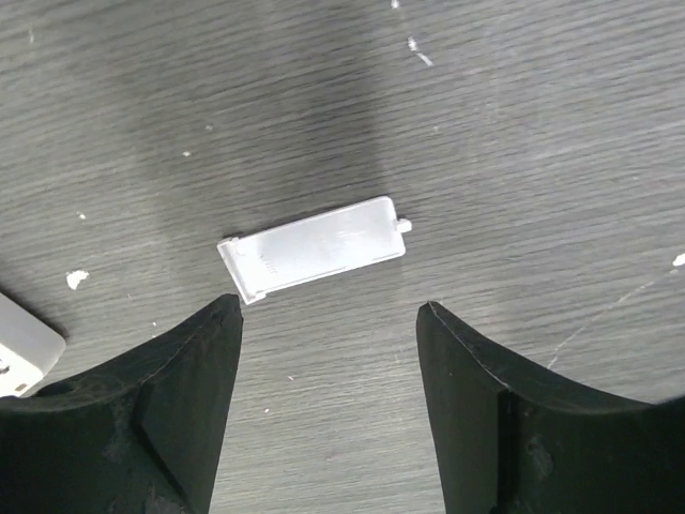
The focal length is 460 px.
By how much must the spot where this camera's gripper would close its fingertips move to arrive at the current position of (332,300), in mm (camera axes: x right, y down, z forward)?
(1, -1, 28)

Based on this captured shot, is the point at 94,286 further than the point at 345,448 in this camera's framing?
No

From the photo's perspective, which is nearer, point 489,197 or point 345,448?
point 489,197

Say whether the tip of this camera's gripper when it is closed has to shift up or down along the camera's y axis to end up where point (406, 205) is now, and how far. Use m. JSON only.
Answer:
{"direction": "up", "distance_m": 0.035}

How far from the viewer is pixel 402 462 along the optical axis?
22.7 cm

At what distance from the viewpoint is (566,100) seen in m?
0.141

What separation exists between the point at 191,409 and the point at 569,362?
16.2cm

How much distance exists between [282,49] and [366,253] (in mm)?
72

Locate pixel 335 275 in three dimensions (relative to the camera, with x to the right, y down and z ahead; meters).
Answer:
(-0.003, 0.007, 0.172)

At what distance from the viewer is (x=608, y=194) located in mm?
157

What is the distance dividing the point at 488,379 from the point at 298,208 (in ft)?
0.305

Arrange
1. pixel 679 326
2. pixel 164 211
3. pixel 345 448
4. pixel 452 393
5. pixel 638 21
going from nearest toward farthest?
pixel 452 393, pixel 638 21, pixel 164 211, pixel 679 326, pixel 345 448

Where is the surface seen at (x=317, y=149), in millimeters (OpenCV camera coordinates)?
(-8, -34, 147)

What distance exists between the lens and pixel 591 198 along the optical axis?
15.8cm

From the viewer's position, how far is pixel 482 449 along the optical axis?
0.280 ft

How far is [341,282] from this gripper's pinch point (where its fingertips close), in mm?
25

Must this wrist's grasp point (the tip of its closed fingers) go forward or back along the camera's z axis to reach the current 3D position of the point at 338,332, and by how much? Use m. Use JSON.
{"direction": "forward", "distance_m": 0.036}

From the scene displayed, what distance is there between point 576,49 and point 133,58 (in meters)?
0.128

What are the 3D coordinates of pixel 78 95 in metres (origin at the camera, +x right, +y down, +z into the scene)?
(-0.079, -0.048, 0.137)

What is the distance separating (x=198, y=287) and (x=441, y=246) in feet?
0.299

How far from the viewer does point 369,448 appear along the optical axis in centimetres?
22.2

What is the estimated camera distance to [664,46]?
5.27 inches

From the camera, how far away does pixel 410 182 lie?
0.504 ft

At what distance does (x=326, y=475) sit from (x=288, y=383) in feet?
0.217

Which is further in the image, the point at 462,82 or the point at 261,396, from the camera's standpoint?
the point at 261,396

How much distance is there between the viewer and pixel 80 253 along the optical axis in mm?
165

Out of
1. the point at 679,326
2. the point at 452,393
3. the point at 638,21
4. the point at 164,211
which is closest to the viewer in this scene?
the point at 452,393
